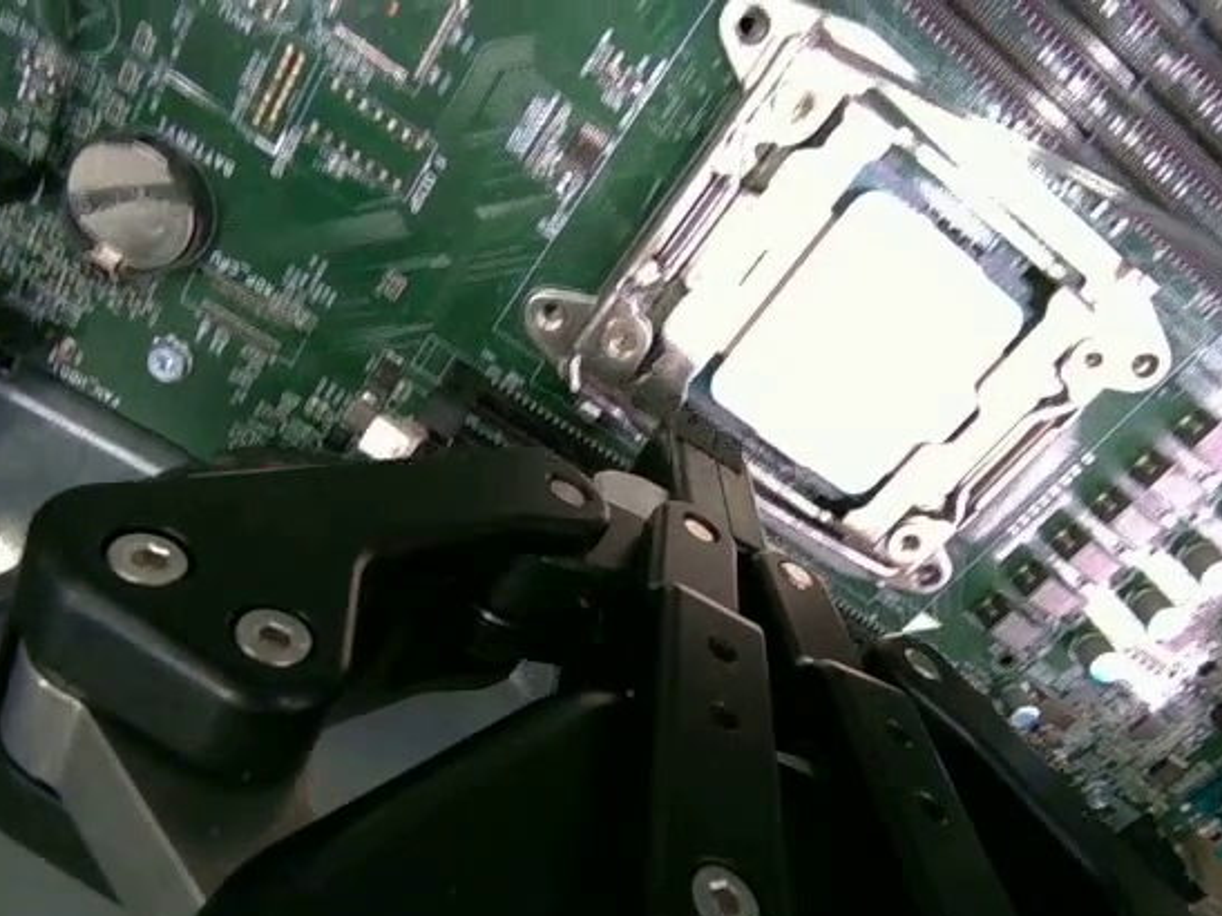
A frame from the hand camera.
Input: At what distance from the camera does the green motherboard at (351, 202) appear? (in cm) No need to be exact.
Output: Roughly 15 cm
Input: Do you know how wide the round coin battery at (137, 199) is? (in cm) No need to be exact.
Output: Roughly 2 cm
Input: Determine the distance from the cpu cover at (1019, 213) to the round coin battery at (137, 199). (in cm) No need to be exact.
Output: Roughly 14 cm
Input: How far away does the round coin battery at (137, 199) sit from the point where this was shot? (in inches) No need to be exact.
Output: Roughly 6 in
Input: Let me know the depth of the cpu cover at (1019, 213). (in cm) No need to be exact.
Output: Roughly 15 cm
